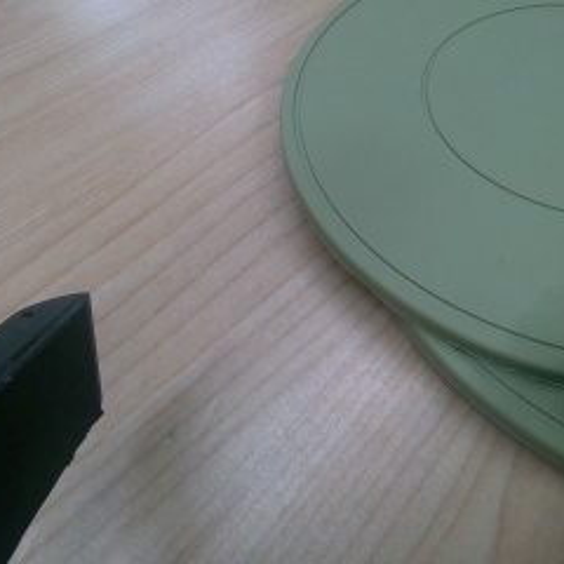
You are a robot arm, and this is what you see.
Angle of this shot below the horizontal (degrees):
58
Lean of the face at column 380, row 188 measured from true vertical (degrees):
87
